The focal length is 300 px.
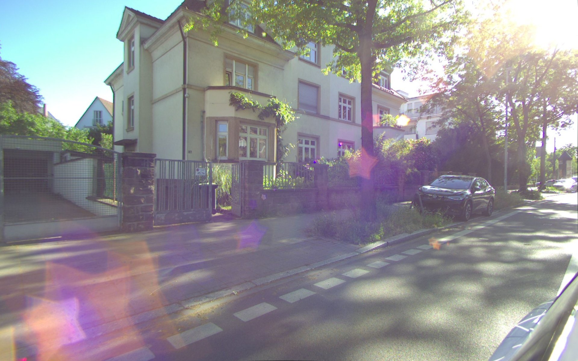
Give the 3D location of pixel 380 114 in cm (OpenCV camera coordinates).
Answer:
(791, -495, 2468)

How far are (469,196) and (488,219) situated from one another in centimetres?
121

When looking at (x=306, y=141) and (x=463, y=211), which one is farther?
(x=306, y=141)

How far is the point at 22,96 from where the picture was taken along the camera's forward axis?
1425 inches

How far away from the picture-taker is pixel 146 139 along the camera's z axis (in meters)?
16.1

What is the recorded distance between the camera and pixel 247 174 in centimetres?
935

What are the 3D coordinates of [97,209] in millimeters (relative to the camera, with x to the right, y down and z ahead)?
(-5860, 970, 9360)

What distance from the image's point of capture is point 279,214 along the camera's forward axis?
9.97m

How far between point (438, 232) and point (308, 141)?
11.9m

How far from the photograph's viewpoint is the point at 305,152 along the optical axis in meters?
21.4

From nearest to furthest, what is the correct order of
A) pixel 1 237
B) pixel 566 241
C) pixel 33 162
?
pixel 1 237 → pixel 566 241 → pixel 33 162

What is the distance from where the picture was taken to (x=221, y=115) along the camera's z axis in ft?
44.0

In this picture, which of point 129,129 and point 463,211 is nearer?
point 463,211

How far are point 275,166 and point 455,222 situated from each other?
843 cm

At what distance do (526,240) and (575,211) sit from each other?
9.52m

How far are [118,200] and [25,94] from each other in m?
41.8

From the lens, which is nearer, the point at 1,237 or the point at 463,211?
the point at 1,237

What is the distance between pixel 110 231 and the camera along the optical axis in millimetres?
6871

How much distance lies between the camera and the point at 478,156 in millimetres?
26970

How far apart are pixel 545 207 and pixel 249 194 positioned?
1551cm

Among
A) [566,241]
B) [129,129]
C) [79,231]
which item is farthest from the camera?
[129,129]

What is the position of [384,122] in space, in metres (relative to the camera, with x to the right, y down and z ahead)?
(8.38, -4.45, 25.23)

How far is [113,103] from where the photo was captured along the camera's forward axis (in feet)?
72.4
